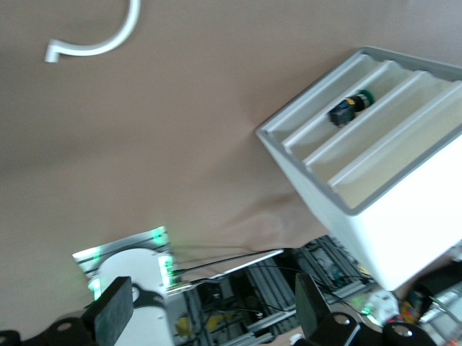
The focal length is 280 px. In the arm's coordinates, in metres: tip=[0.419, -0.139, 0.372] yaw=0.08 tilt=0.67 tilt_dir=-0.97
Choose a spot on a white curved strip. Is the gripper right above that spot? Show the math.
White curved strip: pixel (58, 47)
Spot straight below the gripper: (137, 82)
Offset right in the image ≈ -0.089 m
Offset up in the image ≈ 0.065 m
Image right, in the arm's axes = (cos(yaw), sin(yaw)) = (cos(0.08), sin(0.08)) = (0.997, 0.080)
Image up, in the arm's axes = (-sin(yaw), cos(yaw)) = (-0.080, 0.997)
Move = offset right * image right + offset up * image up = -0.089 * (0.997, 0.080) + 0.065 * (-0.080, 0.997) = (-0.094, 0.058) m
New position = tip + move = (0.419, -0.139) + (-0.094, 0.058) = (0.325, -0.081) m
Distance to move = sqrt((-0.094)^2 + 0.058^2) = 0.110 m
Lined up (within 0.02 m)? 0.110 >= 0.02, so no
